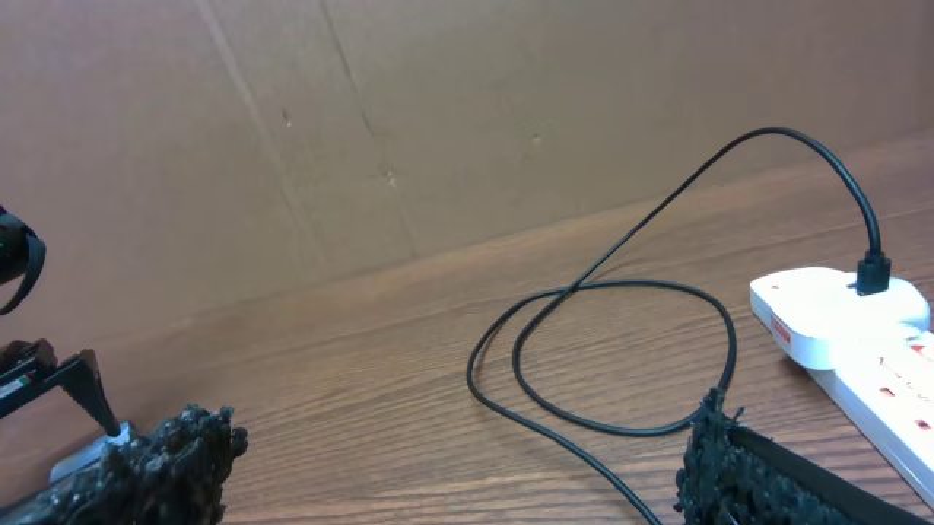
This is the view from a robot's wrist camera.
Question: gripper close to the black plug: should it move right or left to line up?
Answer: Right.

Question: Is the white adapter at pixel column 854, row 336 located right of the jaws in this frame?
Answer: Yep.

